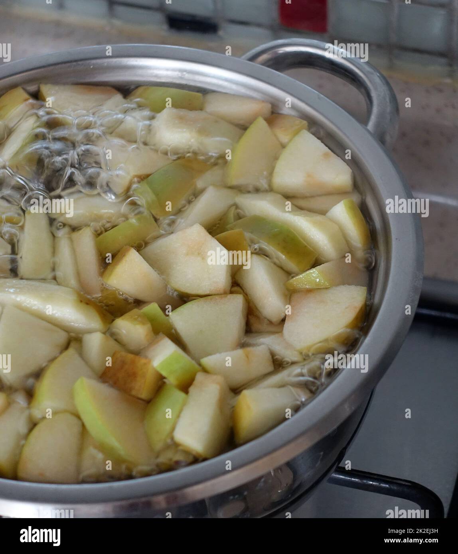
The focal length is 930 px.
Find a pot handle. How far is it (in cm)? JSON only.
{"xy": [338, 68], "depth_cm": 47.5}
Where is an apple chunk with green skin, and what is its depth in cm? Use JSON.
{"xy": [299, 223], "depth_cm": 43.5}
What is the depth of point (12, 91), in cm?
48.6
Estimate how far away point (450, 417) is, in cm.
50.0
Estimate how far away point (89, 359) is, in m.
0.41
